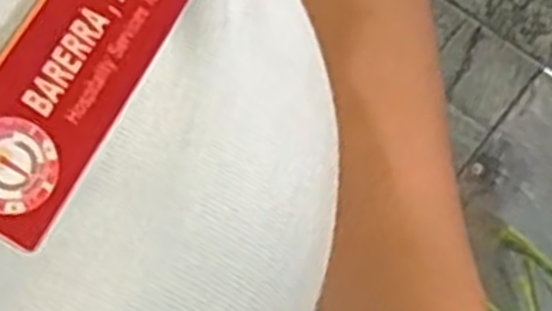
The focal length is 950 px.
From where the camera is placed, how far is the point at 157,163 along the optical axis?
0.558ft

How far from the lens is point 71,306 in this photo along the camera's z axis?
0.165 meters

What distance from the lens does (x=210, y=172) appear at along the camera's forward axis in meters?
0.177

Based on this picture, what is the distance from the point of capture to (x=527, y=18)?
1.472m

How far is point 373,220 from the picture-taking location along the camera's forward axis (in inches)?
11.61

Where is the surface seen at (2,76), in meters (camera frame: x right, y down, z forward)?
(-0.044, -0.013, 0.154)

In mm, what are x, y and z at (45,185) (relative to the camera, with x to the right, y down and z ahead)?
(-37, 5, 155)

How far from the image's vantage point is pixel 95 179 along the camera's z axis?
0.539 ft

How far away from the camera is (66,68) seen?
6.25 inches

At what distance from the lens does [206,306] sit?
179 mm

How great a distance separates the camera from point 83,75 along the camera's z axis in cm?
16.0

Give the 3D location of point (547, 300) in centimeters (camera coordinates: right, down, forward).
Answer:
(13.8, 7.4, 48.4)
